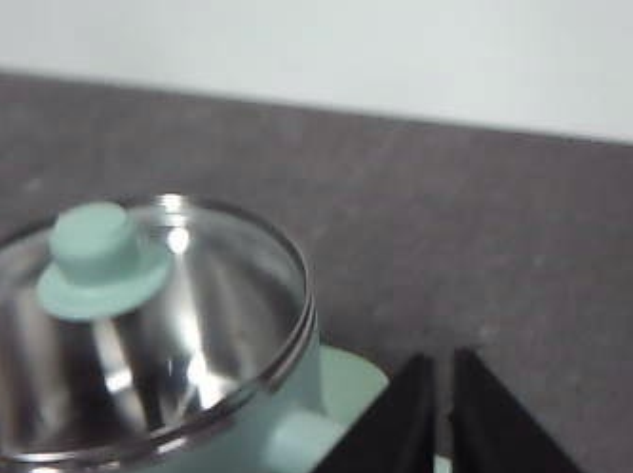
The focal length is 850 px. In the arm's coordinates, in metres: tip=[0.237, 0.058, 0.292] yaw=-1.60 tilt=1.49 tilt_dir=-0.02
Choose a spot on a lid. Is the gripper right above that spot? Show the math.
Lid: pixel (101, 339)
Going straight down, the gripper lands: below the picture
Error right in the picture ≈ -0.153 m
Error up in the picture ≈ 0.204 m
Picture right, in the arm's axes = (cos(yaw), sin(yaw)) = (cos(-1.60), sin(-1.60)) = (-0.029, -1.000)
Picture up, in the arm's axes = (-sin(yaw), cos(yaw)) = (1.000, -0.029)
Move = error right × picture right + error up × picture up = -0.153 × (-0.029, -1.000) + 0.204 × (1.000, -0.029) = (0.208, 0.147) m
Target = tip + move = (0.237, 0.058) + (0.208, 0.147) = (0.445, 0.205) m
Length of the move = √(0.208² + 0.147²) = 0.255 m
Lined up (within 0.02 m)? 0.255 ≥ 0.02, so no
